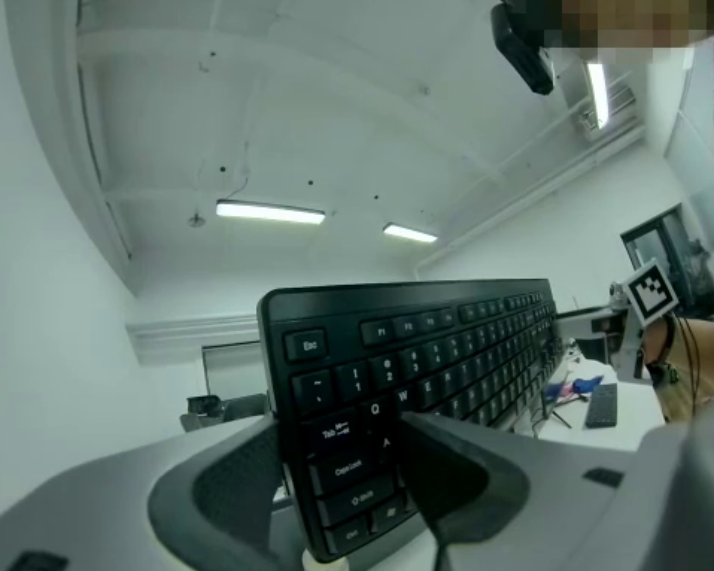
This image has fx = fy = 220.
(1) depth of pixel <327, 158>
No need to be exact.
Solution: approximately 8 feet
(2) Which sits closer to the camera, pixel <528, 197> or pixel <343, 143>, in this frame?
Solution: pixel <343, 143>
(3) Measure how far pixel <327, 158> and pixel <130, 357> are from each other. No need to be exact.
Solution: approximately 11 feet
(4) Verify: pixel <427, 166> has smaller depth from the camera than pixel <130, 357>. Return a boolean.
Solution: false
(5) Can you tell how far pixel <404, 134> is from the camera? No need to be exact.
Solution: approximately 8 feet
(6) What's the distance from my viewpoint to pixel <142, 349>? No need to be exact.
Solution: approximately 7 feet
